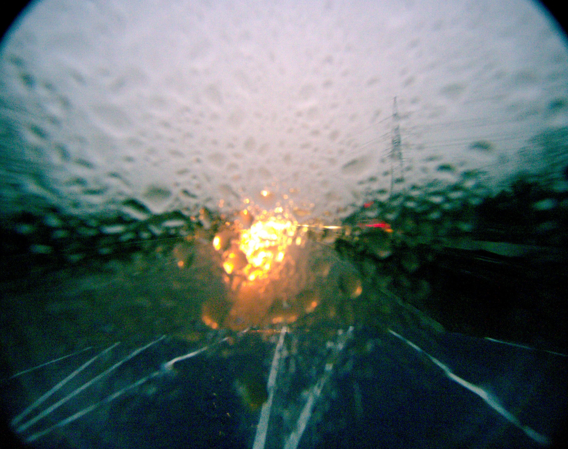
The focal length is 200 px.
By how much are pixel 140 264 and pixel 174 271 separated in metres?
3.59

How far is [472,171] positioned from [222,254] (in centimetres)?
7175

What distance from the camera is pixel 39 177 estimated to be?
14890mm

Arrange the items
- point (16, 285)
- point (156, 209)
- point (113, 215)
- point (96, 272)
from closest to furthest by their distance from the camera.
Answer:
point (16, 285) → point (96, 272) → point (113, 215) → point (156, 209)

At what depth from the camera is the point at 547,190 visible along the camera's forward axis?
193cm

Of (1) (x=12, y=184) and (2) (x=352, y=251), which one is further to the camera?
(1) (x=12, y=184)

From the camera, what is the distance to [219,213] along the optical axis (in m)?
58.6

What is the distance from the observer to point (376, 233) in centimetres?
820

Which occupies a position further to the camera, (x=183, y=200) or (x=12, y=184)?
(x=183, y=200)

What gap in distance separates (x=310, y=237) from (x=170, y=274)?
15.9 m

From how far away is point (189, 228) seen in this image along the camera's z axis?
129 feet

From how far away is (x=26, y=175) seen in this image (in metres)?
13.9

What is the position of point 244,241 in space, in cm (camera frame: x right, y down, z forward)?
(-383, 143, 1895)

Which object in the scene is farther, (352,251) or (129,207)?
(129,207)

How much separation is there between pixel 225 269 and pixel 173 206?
36.2 metres

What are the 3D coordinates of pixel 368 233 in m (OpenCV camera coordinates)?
(3.74, 0.30, 8.98)

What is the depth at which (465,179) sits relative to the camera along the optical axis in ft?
176

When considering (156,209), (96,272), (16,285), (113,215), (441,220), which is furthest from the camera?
(441,220)

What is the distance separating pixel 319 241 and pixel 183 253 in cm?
1014

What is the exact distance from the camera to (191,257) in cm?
1119

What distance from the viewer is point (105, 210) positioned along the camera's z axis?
1282 inches

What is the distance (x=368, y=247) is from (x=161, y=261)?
1020 centimetres

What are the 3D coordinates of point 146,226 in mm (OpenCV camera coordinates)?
(-22597, -15, 32534)
